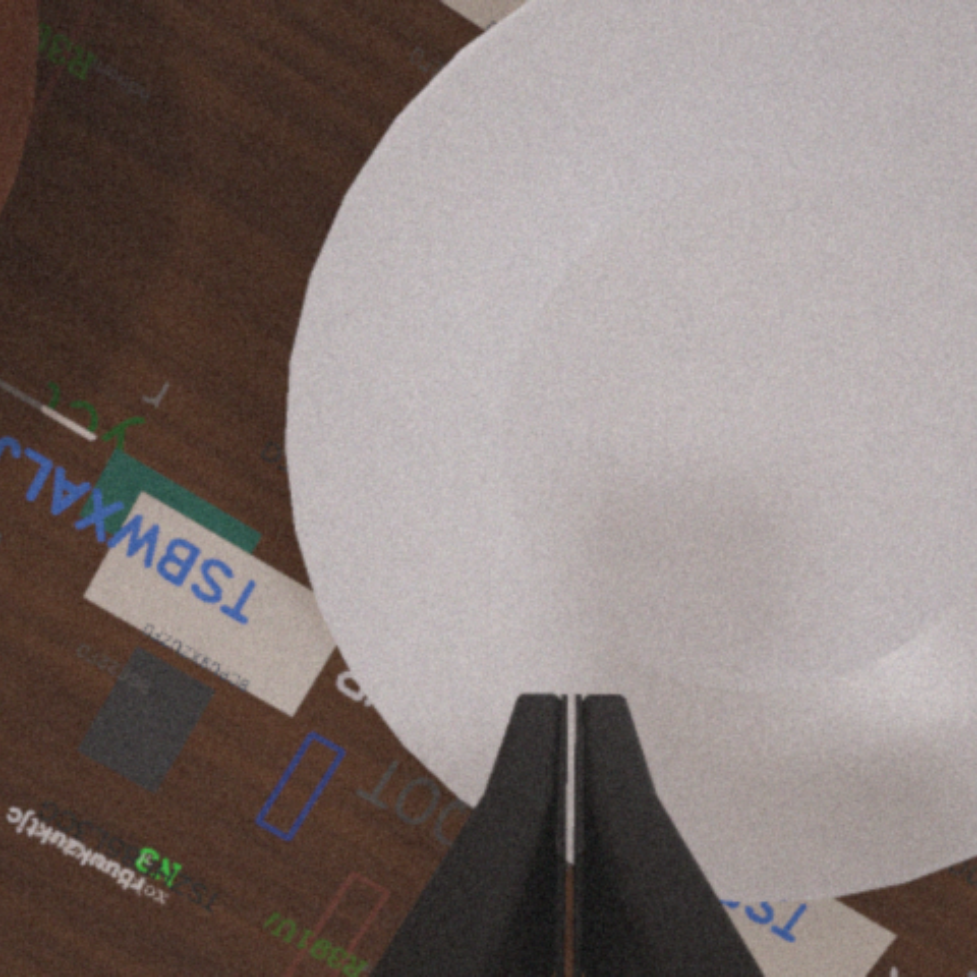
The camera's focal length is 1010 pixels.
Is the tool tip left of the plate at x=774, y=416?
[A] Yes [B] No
A
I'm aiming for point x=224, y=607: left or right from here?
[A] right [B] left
B
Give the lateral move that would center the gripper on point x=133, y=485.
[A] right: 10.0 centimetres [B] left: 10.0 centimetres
B
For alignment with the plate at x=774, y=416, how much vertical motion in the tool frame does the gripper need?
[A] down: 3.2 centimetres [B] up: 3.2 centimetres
B
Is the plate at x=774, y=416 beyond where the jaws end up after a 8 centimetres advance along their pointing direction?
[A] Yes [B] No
A
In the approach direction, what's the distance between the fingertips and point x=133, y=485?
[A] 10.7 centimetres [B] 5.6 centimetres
A
